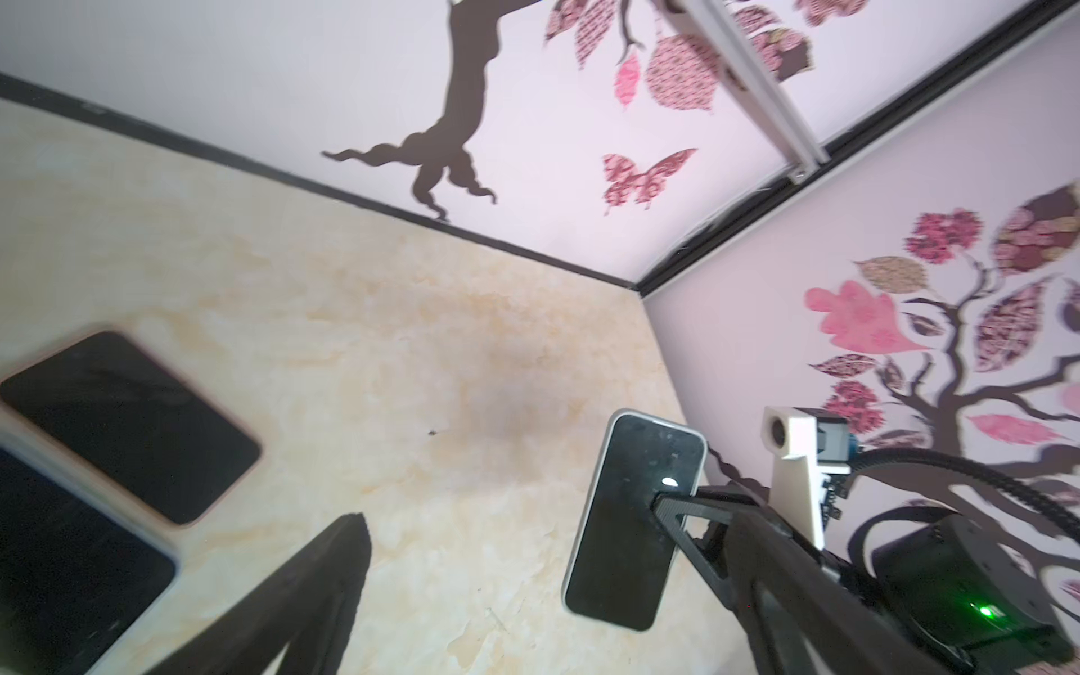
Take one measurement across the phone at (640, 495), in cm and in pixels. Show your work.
Actual size ≈ 14.9 cm
Endpoints: (605, 621), (662, 420)
Size in the image = sqrt((662 - 605)^2 + (621 - 420)^2) = 209 px
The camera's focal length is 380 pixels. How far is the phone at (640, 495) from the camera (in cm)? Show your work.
Distance = focal length * actual size / size in the image = 380 * 14.9 / 209 = 27.1 cm
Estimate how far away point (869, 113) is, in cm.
67.5
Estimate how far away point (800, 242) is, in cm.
75.8
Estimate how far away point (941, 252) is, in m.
0.609
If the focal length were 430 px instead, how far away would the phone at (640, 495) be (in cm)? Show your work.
Distance = focal length * actual size / size in the image = 430 * 14.9 / 209 = 30.7 cm
